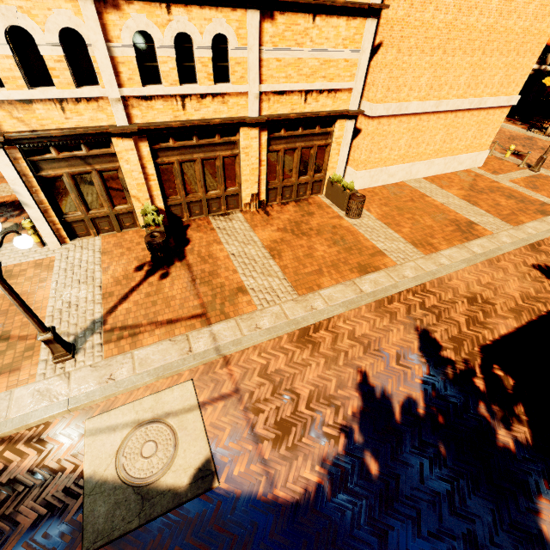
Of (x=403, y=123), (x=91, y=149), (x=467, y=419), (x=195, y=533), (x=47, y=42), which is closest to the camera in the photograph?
(x=195, y=533)

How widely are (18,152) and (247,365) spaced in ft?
26.4

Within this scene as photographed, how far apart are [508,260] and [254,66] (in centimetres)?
1063

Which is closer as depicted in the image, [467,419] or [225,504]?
[225,504]

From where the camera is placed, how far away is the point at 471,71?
11.7m

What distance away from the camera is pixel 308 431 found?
17.7 ft

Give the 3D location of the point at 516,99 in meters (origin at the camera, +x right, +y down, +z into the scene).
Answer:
(12.13, -8.81, 13.79)

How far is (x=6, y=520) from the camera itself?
4.29 meters

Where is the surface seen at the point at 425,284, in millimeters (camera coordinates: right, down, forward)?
(4760, 285, 8680)

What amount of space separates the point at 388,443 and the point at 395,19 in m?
12.4

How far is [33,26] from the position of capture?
19.5ft

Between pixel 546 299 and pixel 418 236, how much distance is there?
412cm

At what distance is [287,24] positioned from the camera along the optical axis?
7.86 meters

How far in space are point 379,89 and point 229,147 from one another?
614 cm

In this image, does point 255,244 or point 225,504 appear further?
point 255,244

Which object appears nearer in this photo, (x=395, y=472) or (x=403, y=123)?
(x=395, y=472)

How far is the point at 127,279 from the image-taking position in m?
8.04

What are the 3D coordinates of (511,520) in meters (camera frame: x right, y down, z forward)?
(3.93, 4.08, 4.57)

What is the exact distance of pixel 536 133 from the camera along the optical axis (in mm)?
21703

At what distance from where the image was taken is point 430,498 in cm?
473

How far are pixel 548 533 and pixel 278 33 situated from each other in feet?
40.8

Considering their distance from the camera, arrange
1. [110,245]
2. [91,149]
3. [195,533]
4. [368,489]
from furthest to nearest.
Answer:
[110,245] > [91,149] > [368,489] > [195,533]

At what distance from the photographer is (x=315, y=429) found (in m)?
5.45
